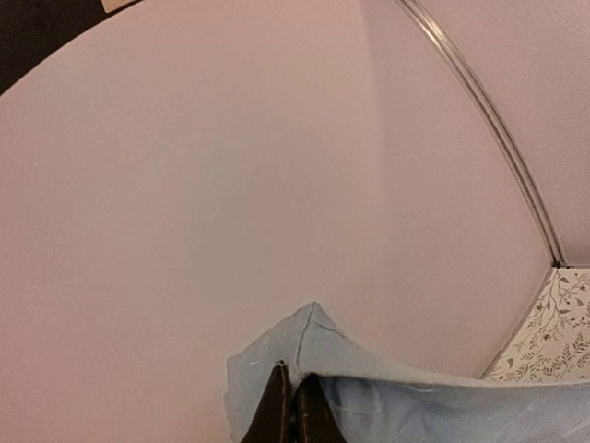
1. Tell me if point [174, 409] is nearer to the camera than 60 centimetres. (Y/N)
Y
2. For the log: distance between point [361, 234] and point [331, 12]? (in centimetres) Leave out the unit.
40.6
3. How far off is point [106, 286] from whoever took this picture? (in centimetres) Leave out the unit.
36.4
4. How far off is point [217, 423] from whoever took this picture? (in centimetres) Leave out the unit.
38.2
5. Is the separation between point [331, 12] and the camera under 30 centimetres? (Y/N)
N
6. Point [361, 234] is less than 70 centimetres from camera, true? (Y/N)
Y
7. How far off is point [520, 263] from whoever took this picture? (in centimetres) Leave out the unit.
56.5
